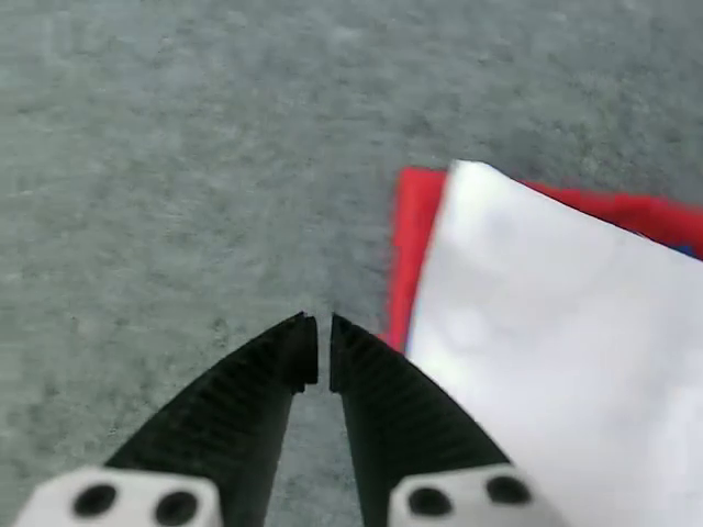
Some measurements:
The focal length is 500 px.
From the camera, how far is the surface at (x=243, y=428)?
0.092 m.
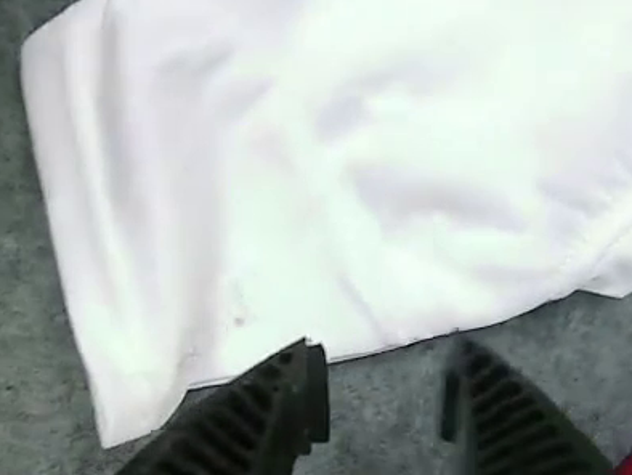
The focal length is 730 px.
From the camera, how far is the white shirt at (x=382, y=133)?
0.235 m.
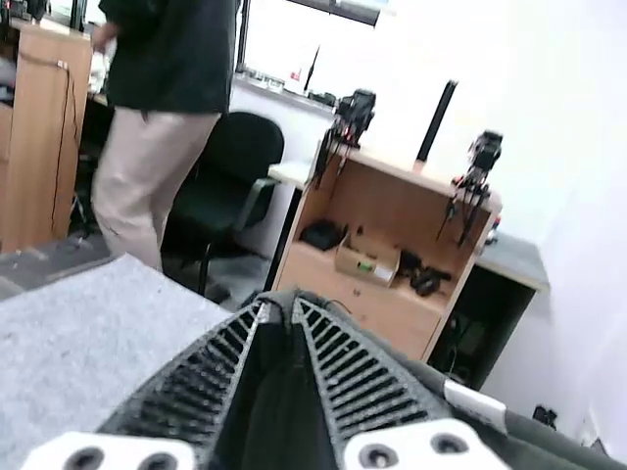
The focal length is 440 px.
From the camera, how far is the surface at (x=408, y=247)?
1.559 m.
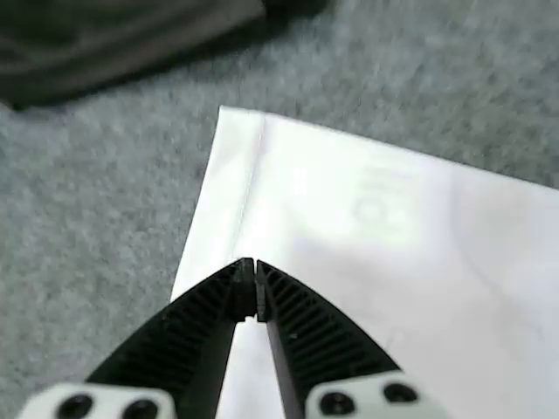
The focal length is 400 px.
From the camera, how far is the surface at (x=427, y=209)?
0.162 m.
